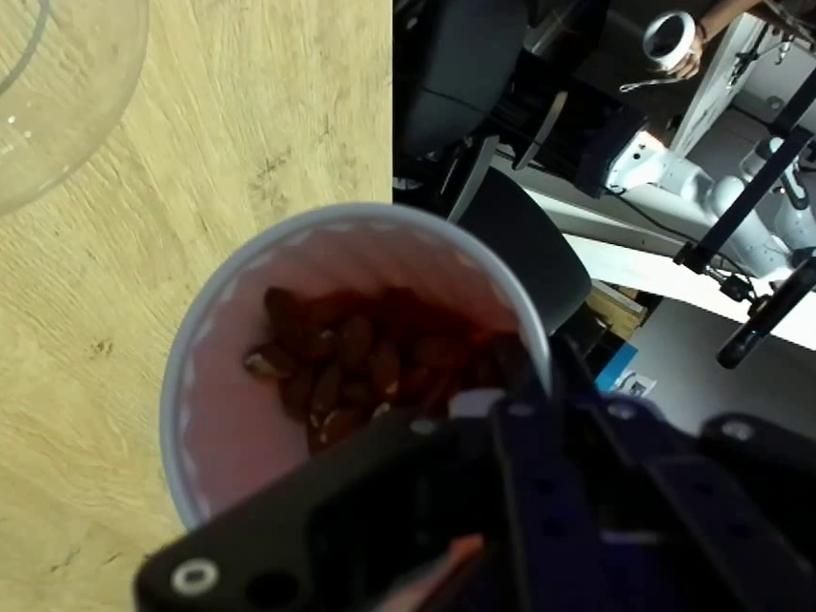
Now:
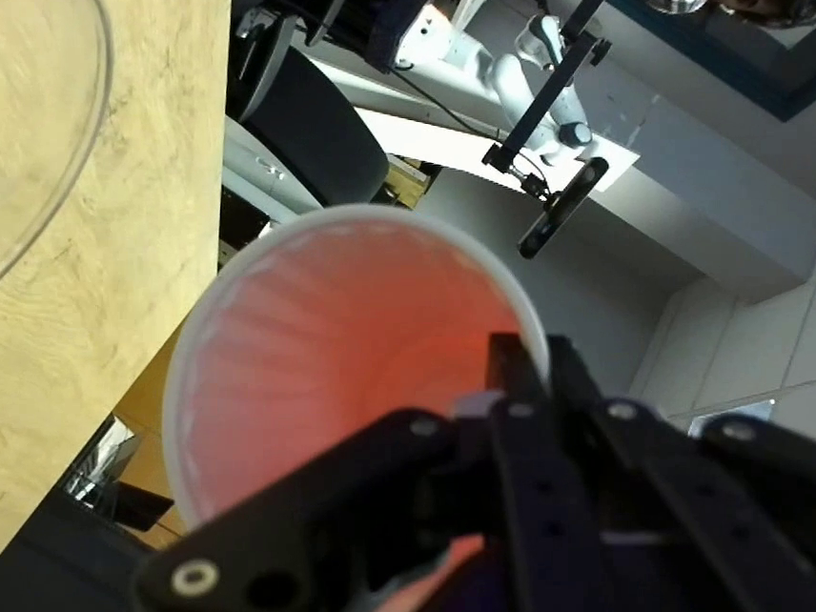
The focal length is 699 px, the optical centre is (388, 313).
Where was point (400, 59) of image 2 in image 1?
[612, 184]
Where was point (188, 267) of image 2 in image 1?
hidden
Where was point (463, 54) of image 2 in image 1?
[680, 178]
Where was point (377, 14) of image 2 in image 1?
[587, 141]
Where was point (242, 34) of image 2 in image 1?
[442, 155]
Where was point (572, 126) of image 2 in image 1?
[808, 251]
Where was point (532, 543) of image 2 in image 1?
on the gripper
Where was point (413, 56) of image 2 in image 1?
[624, 181]
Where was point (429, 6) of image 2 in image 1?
[643, 132]
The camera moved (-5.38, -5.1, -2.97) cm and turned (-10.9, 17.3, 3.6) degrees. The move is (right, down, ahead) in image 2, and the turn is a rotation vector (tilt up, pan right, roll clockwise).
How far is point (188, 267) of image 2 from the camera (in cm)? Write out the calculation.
Same point in image 1: hidden, so can't triangulate
Depth by eye ≈ 81.4 cm
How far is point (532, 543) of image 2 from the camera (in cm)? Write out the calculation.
Same point in image 1: it moves with the camera, so can't triangulate
Depth by eye ≈ 8.5 cm
